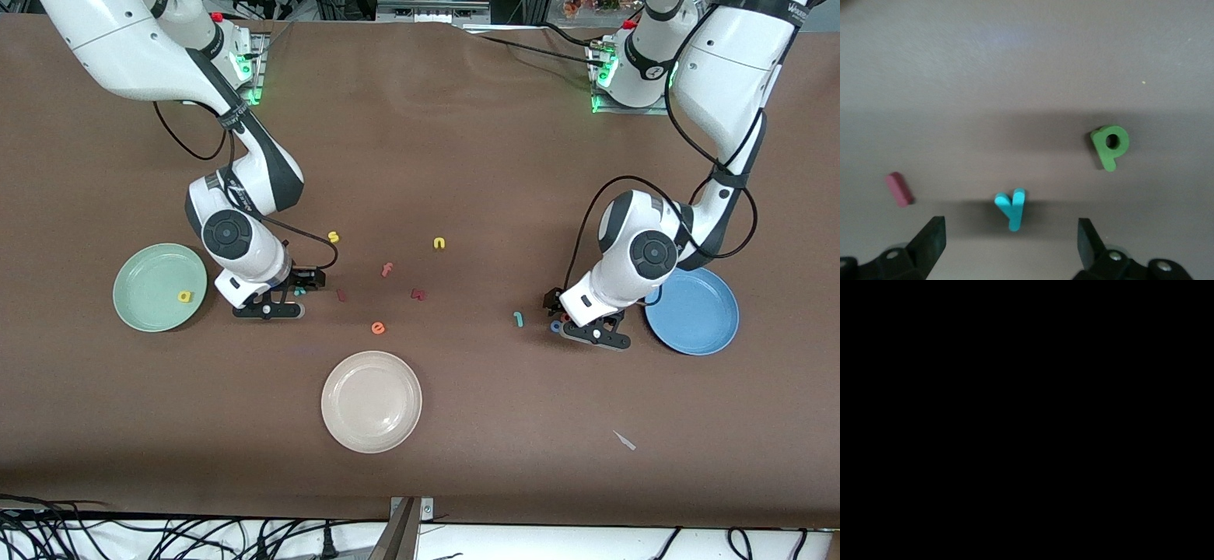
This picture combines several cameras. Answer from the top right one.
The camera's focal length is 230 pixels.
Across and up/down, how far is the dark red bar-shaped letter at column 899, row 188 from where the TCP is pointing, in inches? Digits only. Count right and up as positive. -3.5, +0.8
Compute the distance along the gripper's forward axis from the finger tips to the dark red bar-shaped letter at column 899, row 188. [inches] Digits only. 0.6
